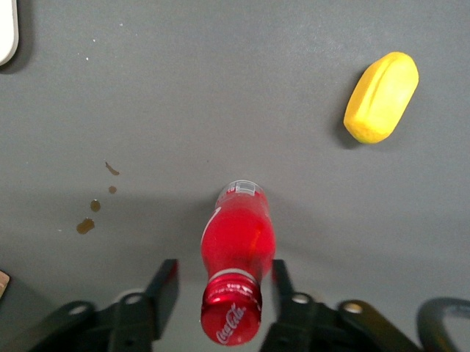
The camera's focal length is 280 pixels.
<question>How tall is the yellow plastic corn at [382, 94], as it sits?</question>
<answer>4.6cm</answer>
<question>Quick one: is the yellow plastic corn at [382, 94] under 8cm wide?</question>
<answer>Yes</answer>
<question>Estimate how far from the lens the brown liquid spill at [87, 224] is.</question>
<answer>31.4cm</answer>
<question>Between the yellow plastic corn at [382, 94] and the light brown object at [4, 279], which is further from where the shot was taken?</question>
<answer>The light brown object</answer>
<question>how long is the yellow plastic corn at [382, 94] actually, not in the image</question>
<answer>8.1cm</answer>
